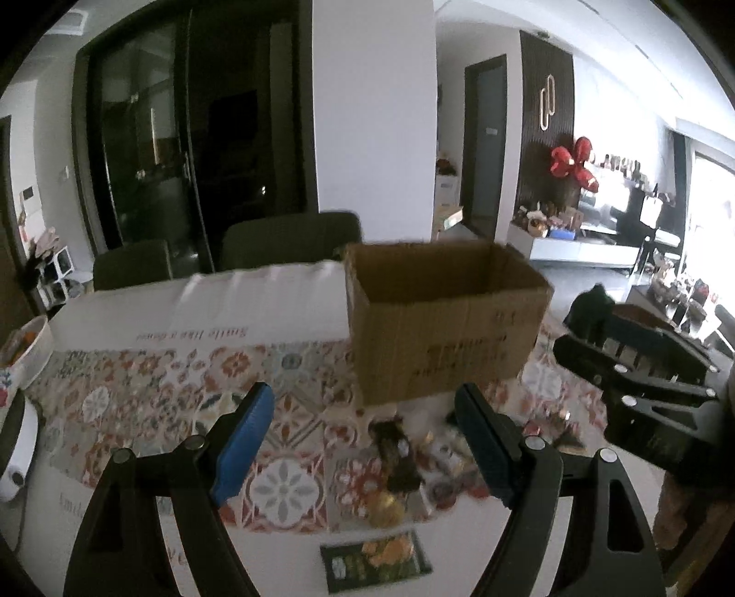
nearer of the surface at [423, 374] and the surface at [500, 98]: the surface at [423, 374]
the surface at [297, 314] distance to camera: 50.4 centimetres
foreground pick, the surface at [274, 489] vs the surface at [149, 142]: the surface at [274, 489]
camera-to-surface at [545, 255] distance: 203.6 centimetres
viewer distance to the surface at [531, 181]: 204.7 centimetres
